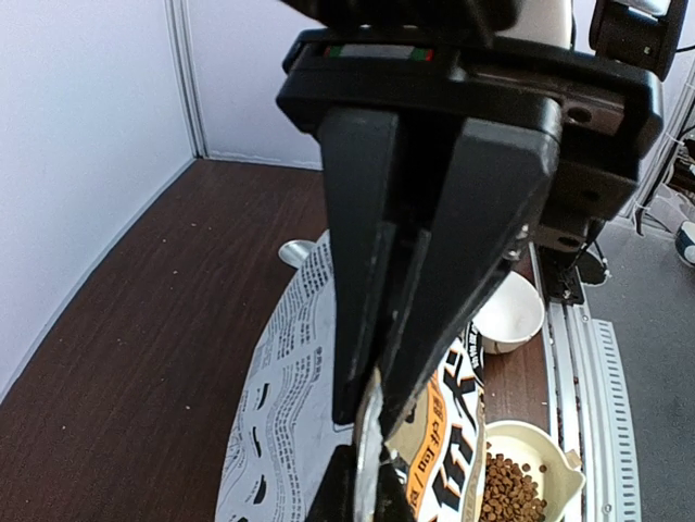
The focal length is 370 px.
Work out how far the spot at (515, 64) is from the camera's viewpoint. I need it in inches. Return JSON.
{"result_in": 2.7}

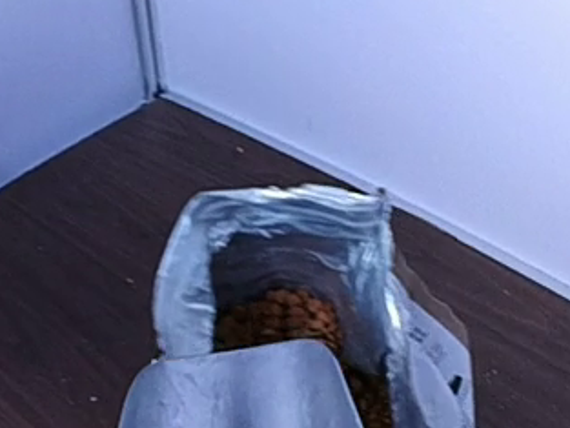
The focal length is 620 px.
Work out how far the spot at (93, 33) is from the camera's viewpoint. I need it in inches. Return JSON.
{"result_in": 34.0}

